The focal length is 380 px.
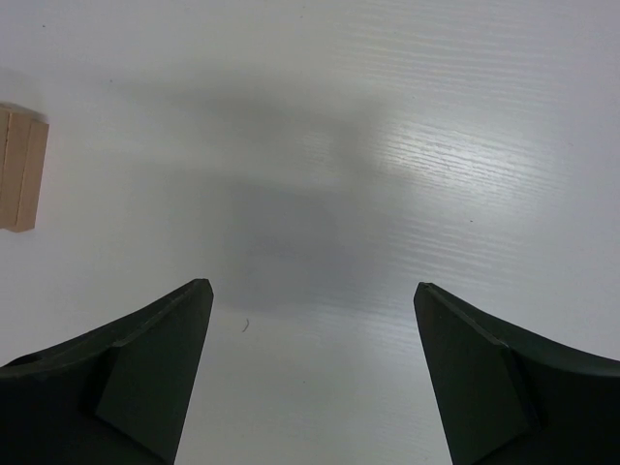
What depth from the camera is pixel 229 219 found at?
9.74 inches

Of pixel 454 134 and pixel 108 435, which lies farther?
pixel 454 134

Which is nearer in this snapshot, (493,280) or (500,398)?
(500,398)

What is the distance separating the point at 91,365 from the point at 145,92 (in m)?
0.21

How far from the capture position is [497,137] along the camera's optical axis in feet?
0.72

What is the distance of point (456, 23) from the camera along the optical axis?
20.8cm

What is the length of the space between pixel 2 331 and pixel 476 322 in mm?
342

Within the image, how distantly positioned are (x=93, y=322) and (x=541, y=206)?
1.023 feet

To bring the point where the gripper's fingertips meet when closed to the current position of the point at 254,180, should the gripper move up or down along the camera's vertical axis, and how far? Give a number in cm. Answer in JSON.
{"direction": "up", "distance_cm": 5.7}

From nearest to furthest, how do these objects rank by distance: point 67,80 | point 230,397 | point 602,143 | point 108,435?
point 108,435, point 602,143, point 67,80, point 230,397

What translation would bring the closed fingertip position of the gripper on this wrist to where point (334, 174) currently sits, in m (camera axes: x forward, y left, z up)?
(0.085, -0.014, 0.060)

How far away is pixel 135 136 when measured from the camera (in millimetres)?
242

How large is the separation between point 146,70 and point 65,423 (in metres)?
0.22

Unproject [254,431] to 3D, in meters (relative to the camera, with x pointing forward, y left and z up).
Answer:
(0.282, 0.047, -0.145)

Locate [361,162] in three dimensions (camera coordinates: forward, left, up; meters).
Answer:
(0.230, -0.027, 0.045)

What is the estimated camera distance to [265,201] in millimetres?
242

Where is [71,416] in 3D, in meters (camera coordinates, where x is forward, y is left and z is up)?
(0.067, 0.043, -0.032)

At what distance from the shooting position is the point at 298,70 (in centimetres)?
22.2

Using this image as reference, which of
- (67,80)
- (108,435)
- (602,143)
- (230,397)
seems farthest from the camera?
(230,397)

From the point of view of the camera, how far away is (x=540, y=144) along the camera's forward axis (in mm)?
217

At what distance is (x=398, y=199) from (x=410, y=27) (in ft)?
0.32

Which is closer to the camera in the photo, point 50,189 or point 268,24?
point 268,24

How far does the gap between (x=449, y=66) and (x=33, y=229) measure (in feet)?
0.96

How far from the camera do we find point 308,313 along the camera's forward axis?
256mm

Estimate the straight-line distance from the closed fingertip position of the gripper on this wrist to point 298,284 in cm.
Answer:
10.4

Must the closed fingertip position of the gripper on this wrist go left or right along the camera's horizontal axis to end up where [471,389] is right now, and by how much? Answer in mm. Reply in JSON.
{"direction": "right", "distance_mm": 42}

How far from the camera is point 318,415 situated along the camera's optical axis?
10.75 inches
